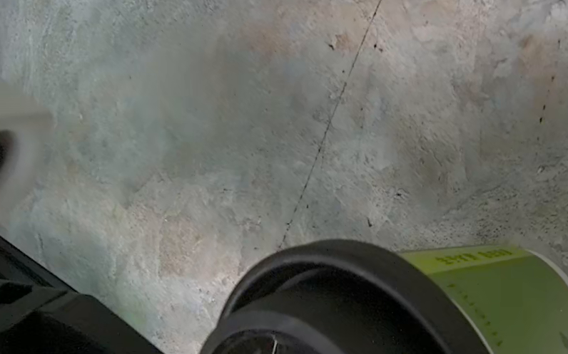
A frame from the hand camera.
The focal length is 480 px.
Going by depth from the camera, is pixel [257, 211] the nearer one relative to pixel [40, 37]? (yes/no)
Yes.

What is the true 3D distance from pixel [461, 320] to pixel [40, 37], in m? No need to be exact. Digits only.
0.47

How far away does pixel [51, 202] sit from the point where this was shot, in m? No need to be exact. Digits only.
0.50

